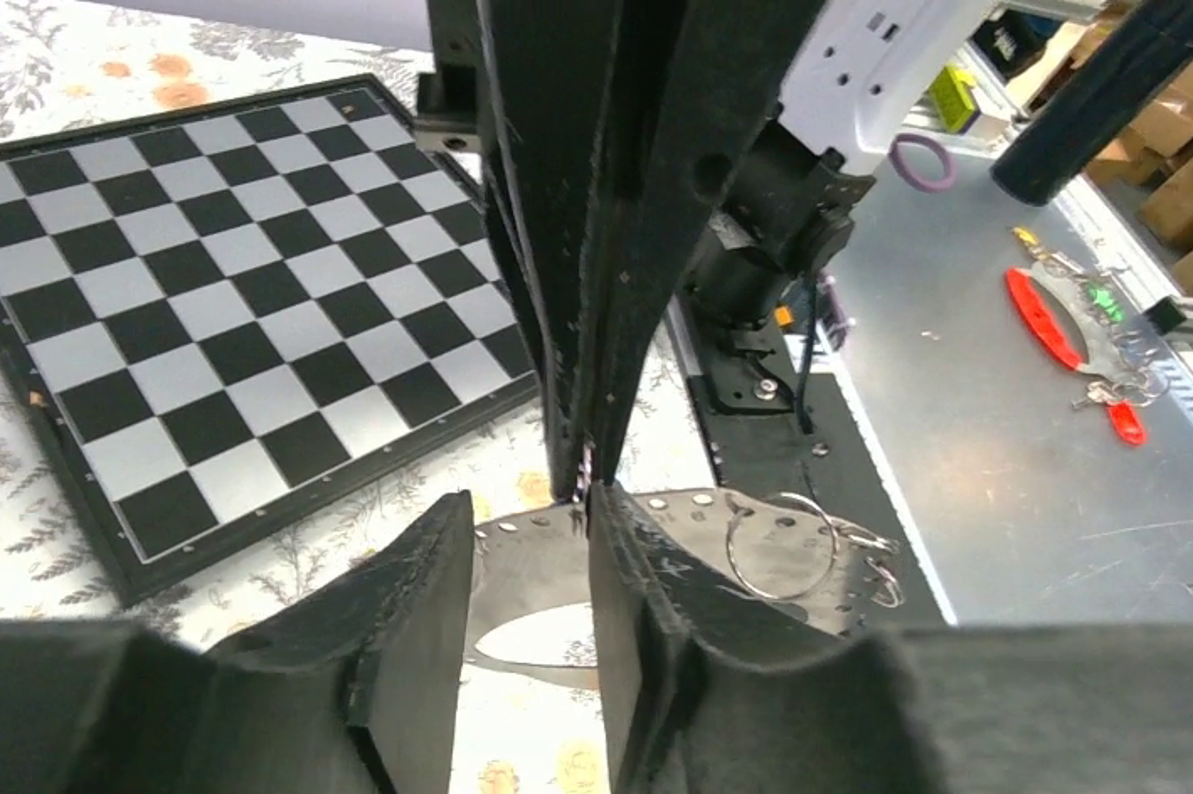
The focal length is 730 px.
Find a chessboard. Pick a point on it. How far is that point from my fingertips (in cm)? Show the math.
Where the fingertips would meet: pixel (529, 502), depth ≈ 14.9 cm
Chessboard: pixel (222, 264), depth ≈ 42.8 cm
Ahead = object depth - fingertip depth = 42.8 - 14.9 = 27.9 cm
Right of the fingertips ≈ -18.6 cm
Down from the fingertips ≈ -10.6 cm
Total distance = sqrt(ahead^2 + right^2 + down^2) = sqrt(27.9^2 + (-18.6)^2 + (-10.6)^2) = 35.2 cm
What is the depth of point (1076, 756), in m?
0.030
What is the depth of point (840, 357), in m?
0.543
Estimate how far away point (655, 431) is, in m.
0.464
